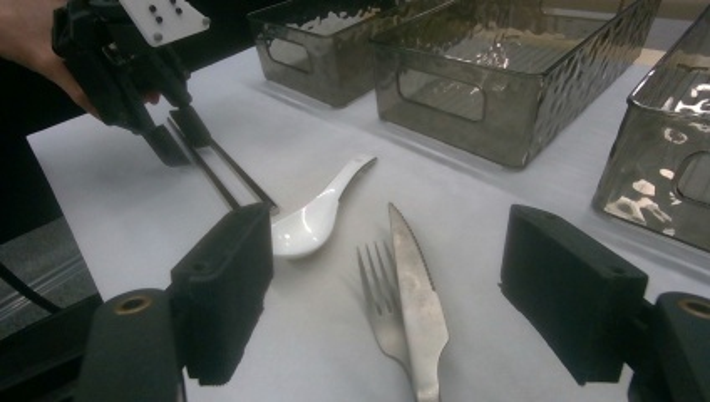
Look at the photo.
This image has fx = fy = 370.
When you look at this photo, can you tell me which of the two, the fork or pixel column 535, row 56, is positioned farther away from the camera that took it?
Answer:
pixel column 535, row 56
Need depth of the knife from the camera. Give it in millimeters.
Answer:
192 mm
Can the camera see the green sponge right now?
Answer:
no
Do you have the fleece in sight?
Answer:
no
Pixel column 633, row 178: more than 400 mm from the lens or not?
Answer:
no
